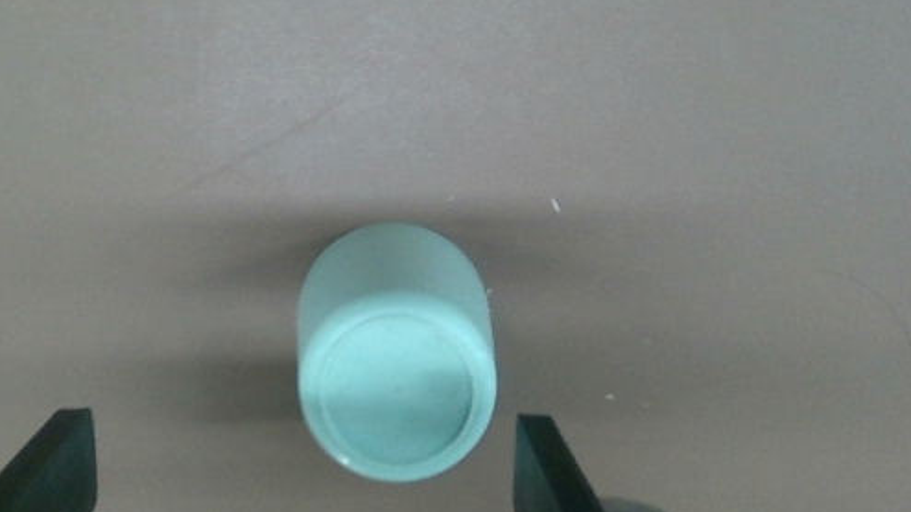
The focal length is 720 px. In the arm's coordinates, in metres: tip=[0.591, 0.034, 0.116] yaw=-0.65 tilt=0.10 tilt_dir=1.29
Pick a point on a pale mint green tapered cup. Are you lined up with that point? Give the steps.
Pale mint green tapered cup: pixel (397, 376)
Where the gripper would land: (324, 381)
Gap right in the image ≈ 0.021 m
Gap up in the image ≈ 0.001 m
Image right, in the arm's axes = (cos(yaw), sin(yaw)) = (cos(-0.65), sin(-0.65)) = (0.796, -0.605)
Image up, in the arm's axes = (-sin(yaw), cos(yaw)) = (0.605, 0.796)
Move = gap right × image right + gap up × image up = 0.021 × (0.796, -0.605) + 0.001 × (0.605, 0.796) = (0.017, -0.012) m
Target = tip + move = (0.591, 0.034) + (0.017, -0.012) = (0.608, 0.022) m
Distance to move = √(0.017² + (-0.012)²) = 0.021 m
Lined up (within 0.02 m)? 0.021 ≥ 0.02, so no
